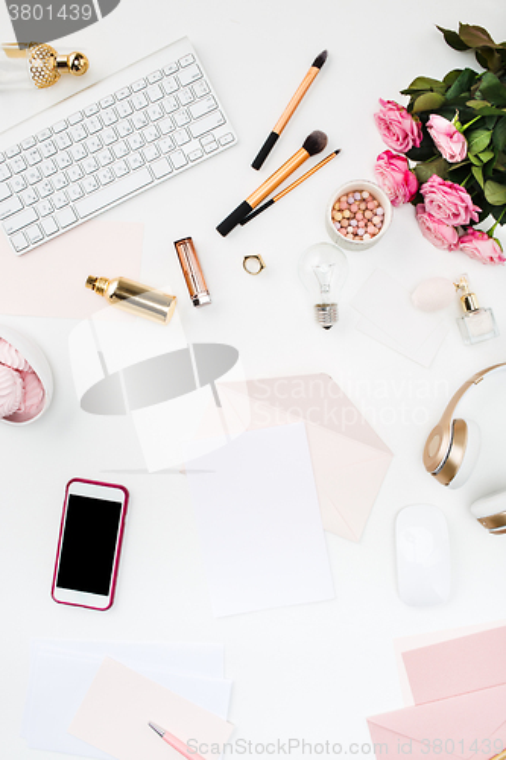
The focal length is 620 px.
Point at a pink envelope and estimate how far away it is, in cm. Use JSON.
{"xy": [325, 437], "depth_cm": 69.8}
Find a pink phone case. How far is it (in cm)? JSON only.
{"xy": [117, 541], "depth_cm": 68.7}
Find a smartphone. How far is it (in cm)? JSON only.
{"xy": [90, 544], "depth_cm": 68.5}
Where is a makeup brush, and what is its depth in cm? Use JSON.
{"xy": [290, 110], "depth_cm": 68.5}
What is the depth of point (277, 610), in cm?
69.5
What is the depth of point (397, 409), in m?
0.70
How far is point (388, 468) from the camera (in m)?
0.70
